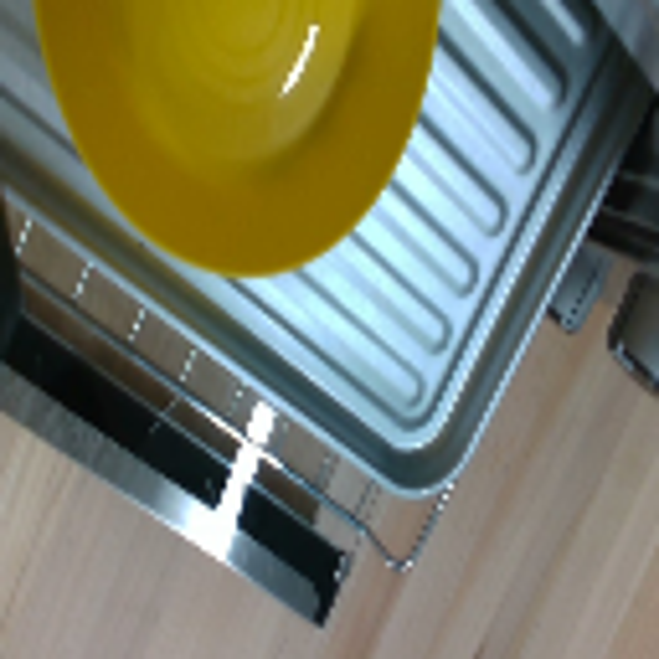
Operator: How far does the point at (512, 337) sit from the yellow dish at (239, 115)? (Unit: centimeters)
Robot: 13.1
Operator: Kindly provide the distance between the point at (347, 90) and the point at (244, 244). (Unit: centimeters)
Robot: 5.7
Operator: From the point at (491, 362), how far is the point at (69, 198)? (Unit: centimeters)
Robot: 17.4
